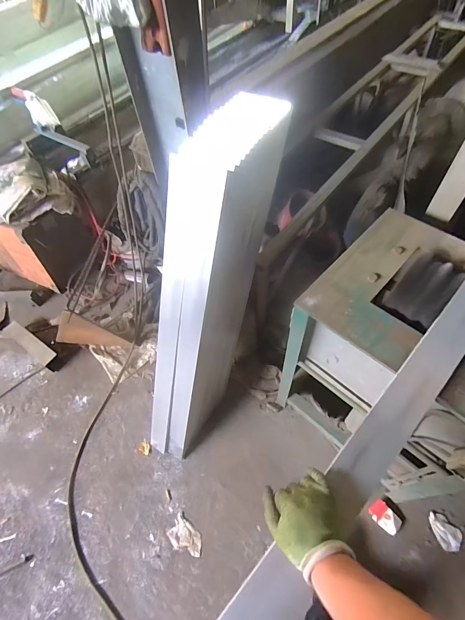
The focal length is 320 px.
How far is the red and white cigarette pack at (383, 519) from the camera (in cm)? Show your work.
Edges: (372, 503), (399, 530)
Physical span ≈ 14.6 cm
Apparent span = √((399 − 372)² + (530 − 503)²) = 38 px
Depth = focal length × physical span ÷ apparent span = 320 × 14.6 ÷ 38 = 122.9 cm
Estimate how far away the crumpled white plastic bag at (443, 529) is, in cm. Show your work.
Edges: (431, 511), (459, 551)
Physical span ≈ 18.1 cm
Apparent span = √((459 − 431)² + (551 − 511)²) = 49 px
Depth = focal length × physical span ÷ apparent span = 320 × 18.1 ÷ 49 = 118.2 cm
